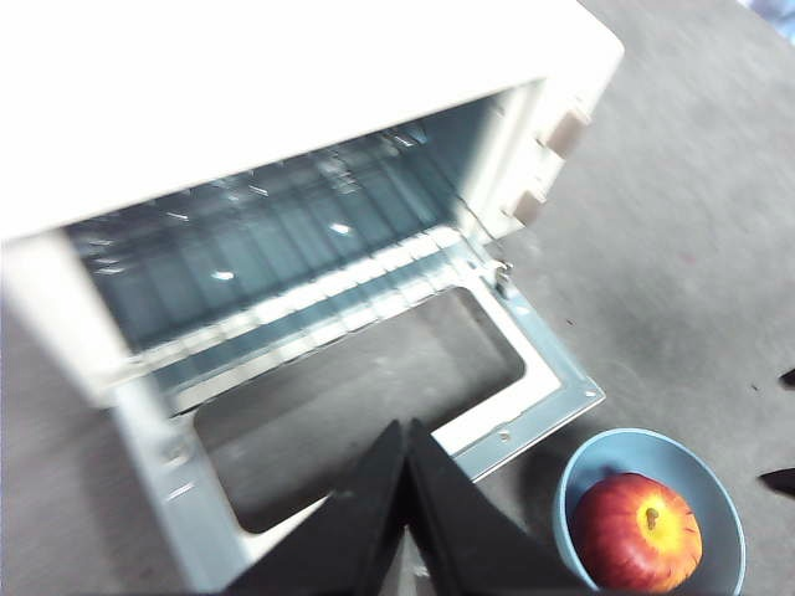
Projected onto the approach axis, the distance from the fingertips to the oven located at (249,112) comes to 0.17 m.
The alignment correction needed for the oven located at (249,112) in the gripper's own frame is 0.07 m left and 0.06 m up.
